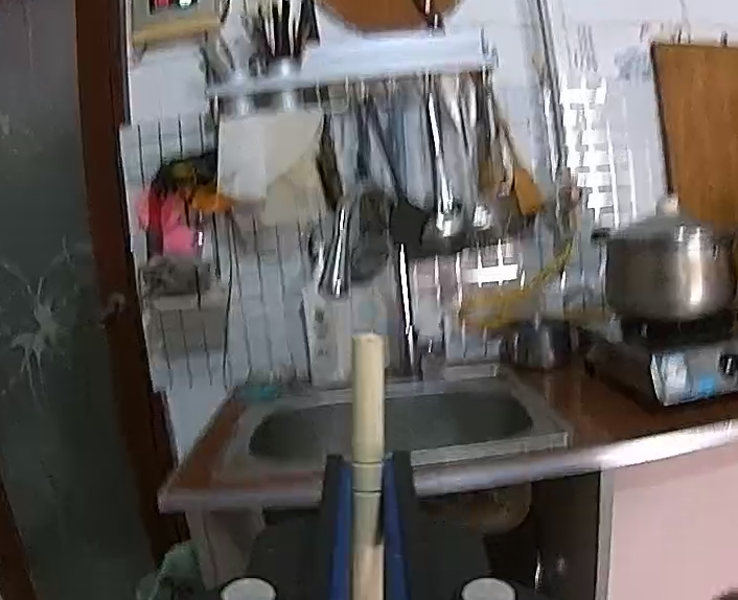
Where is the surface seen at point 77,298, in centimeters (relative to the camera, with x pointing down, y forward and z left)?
(-0.4, 139.9, 68.0)

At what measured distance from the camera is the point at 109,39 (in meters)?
1.306

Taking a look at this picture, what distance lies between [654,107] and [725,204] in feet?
0.934

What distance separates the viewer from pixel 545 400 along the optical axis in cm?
106.8

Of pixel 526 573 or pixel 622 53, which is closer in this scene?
pixel 526 573

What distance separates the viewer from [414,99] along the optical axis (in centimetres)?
128.4

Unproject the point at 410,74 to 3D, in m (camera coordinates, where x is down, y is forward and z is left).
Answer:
(-0.467, 1.281, -0.086)

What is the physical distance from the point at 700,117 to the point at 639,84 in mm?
170

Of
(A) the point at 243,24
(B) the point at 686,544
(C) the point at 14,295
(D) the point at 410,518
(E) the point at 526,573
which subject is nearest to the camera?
(D) the point at 410,518

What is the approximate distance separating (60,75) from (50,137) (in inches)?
5.87

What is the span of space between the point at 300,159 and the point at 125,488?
901mm

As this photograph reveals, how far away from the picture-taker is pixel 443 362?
4.329 ft

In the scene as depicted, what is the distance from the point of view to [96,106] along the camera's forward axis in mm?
1329

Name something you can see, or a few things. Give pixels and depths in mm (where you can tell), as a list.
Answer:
- chopstick [367, 557]
- brown door [17, 286]: 1398 mm
- steel sink [393, 422]

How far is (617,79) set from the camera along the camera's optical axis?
1.336 m

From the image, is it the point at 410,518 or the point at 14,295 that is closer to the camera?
the point at 410,518

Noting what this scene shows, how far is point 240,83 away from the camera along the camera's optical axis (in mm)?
1234

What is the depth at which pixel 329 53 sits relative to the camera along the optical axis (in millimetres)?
1278
